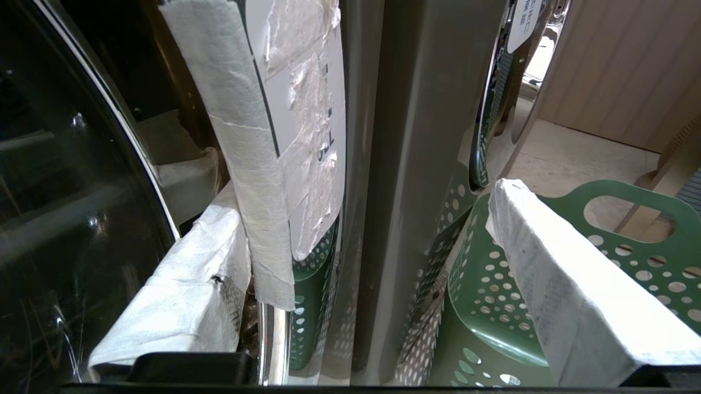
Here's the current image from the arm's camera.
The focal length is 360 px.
From this vantage point, how far off is the spot at pixel (510,339)?
Answer: Approx. 485 millimeters.
So is the spot at pixel (523,334) further from the camera than 260 millimeters, would you say? True or false?
Answer: True.
How far is the spot at pixel (476,291) from where the picture was taken?
Answer: Approx. 484 millimeters.
I'm wondering how far the spot at pixel (510,339) is from the spot at pixel (476,291).
Answer: Approx. 81 millimeters.
